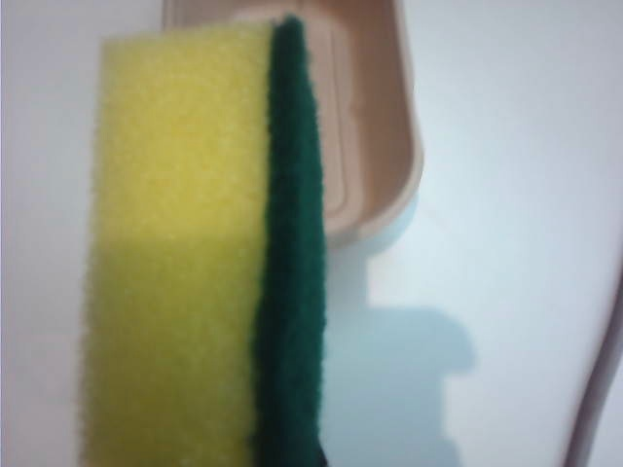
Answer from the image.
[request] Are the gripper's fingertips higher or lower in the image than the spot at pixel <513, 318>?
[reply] lower
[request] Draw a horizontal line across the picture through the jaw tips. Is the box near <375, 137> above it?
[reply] yes
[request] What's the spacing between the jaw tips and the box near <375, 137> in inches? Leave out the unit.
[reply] 6.6
